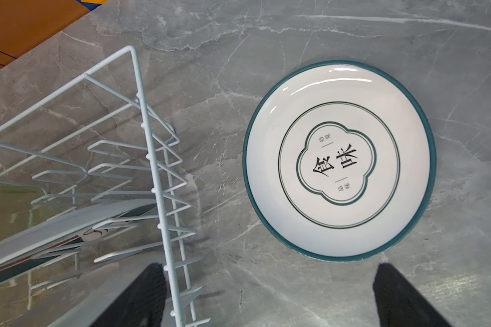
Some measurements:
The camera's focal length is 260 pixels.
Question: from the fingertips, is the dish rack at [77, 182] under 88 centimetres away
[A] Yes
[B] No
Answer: [A] Yes

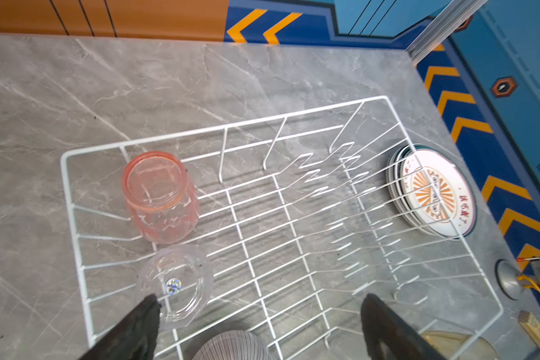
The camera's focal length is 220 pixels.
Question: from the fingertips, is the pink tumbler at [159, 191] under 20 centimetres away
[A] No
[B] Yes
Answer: [B] Yes

